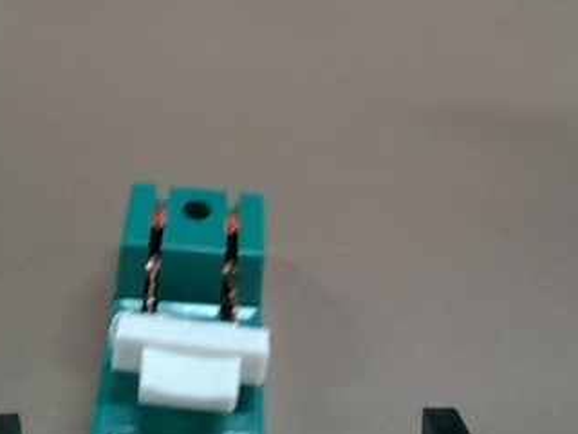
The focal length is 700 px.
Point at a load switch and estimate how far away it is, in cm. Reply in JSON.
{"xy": [177, 400], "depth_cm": 15.6}
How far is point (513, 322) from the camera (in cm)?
25.3
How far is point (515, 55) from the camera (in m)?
0.416
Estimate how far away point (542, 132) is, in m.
0.354
